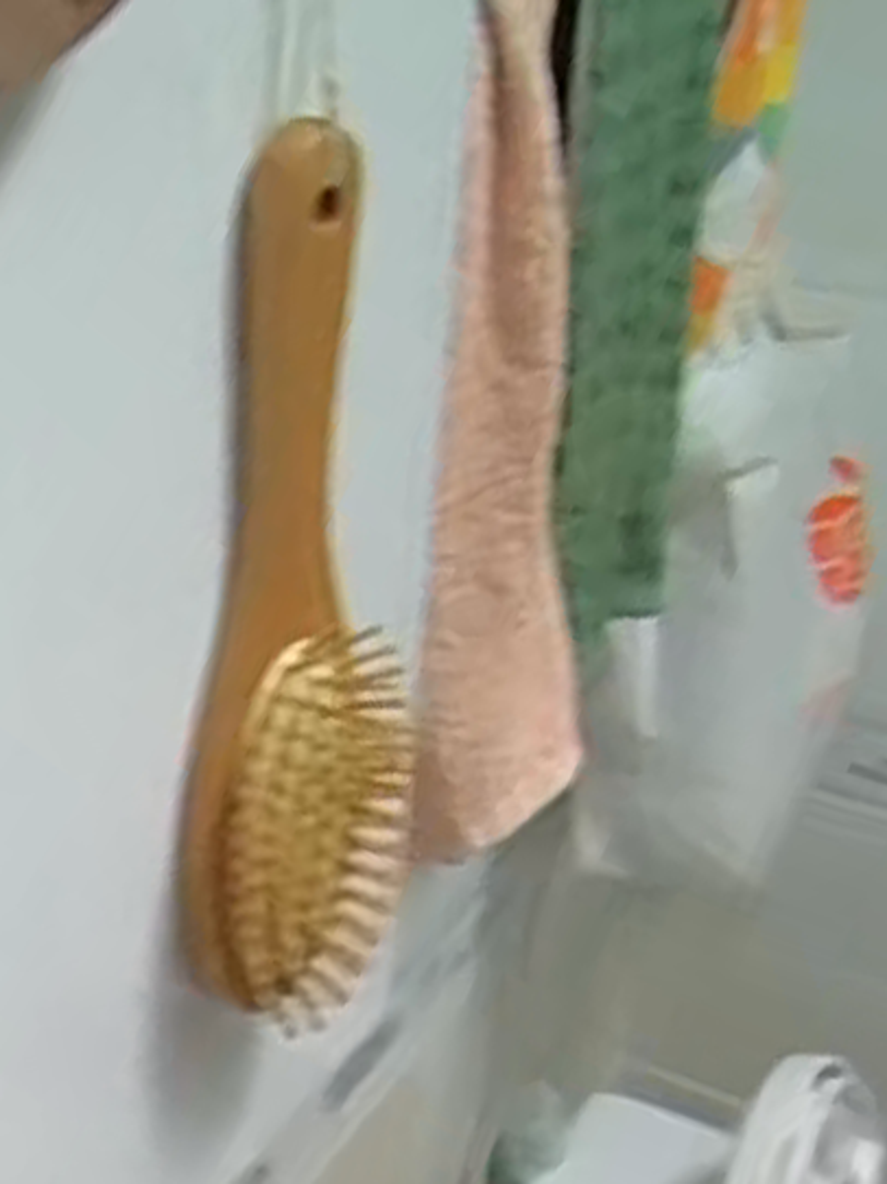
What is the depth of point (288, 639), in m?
0.36
